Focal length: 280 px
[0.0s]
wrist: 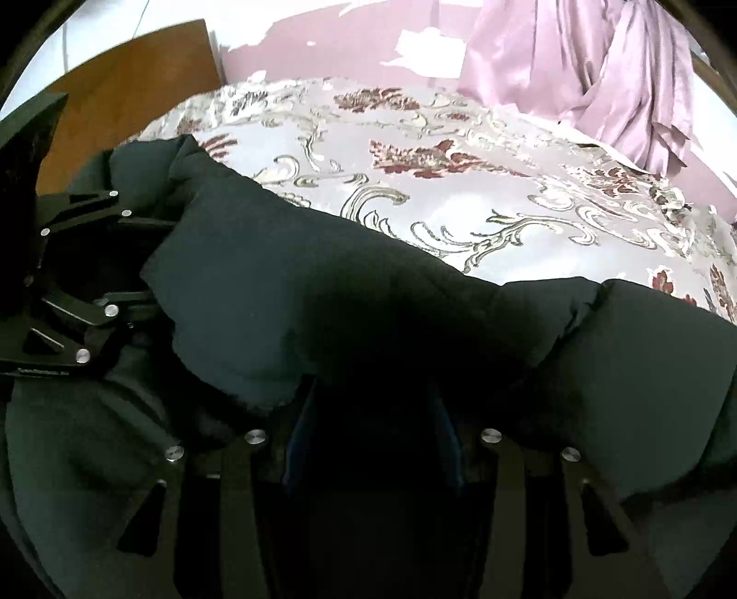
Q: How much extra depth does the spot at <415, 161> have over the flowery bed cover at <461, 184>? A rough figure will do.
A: 9 centimeters
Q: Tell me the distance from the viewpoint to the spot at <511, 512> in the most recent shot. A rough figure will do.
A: 4 centimeters
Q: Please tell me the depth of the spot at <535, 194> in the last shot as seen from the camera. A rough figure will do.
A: 18 centimeters
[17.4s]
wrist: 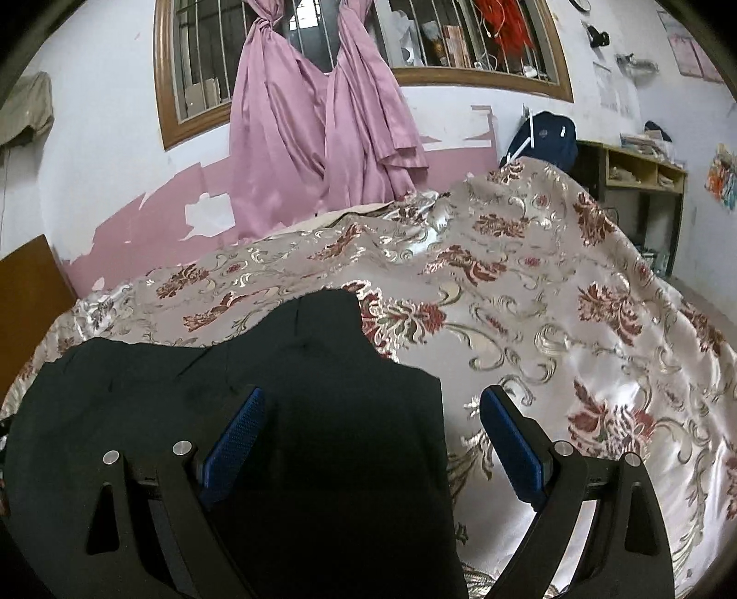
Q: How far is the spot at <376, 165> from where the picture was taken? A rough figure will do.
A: 84 centimeters
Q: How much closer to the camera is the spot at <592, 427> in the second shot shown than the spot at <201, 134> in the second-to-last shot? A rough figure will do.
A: 14 centimeters
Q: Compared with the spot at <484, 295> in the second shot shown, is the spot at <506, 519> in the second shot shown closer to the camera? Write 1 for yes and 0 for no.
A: 1
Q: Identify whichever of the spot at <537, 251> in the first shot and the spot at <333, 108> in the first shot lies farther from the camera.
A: The spot at <333, 108> in the first shot
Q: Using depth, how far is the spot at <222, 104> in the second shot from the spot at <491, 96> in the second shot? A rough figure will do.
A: 102 centimeters
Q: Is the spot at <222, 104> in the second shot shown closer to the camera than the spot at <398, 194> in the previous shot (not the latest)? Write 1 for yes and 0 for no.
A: 0
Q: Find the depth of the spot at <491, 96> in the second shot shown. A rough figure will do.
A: 80 centimeters
